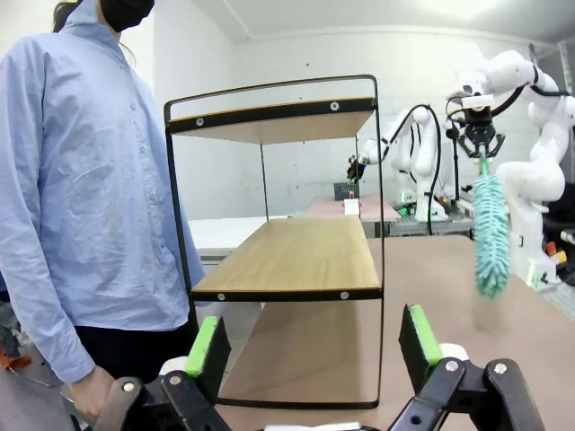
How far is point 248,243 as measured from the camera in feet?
1.697

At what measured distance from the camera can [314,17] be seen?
118.84 inches

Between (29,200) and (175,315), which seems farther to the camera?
(175,315)

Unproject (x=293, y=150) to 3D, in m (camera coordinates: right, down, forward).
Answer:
(0.062, -0.784, 3.577)

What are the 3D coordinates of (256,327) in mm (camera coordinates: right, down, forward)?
(-57, 194, 569)

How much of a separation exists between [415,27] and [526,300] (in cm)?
372.5

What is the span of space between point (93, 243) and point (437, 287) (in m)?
0.672

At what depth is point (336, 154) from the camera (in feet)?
11.599

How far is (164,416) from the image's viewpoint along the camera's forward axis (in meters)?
0.088

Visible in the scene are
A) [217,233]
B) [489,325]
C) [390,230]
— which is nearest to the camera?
[489,325]

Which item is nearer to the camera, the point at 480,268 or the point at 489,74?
the point at 480,268

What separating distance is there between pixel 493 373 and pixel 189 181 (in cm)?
242.6

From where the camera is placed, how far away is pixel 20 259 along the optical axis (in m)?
0.314

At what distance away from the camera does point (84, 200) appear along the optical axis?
42.6 cm

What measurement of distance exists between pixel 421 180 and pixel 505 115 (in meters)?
2.419

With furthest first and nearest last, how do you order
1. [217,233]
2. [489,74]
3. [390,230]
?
[390,230], [217,233], [489,74]

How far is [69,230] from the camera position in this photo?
0.411 m

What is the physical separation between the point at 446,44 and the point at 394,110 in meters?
1.120

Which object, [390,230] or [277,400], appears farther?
[390,230]

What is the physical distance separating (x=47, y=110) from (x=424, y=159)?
6.295 ft

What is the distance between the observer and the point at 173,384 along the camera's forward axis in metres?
0.091

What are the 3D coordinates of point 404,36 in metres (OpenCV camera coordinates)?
(1.358, -2.141, 3.195)

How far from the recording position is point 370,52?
3.282m
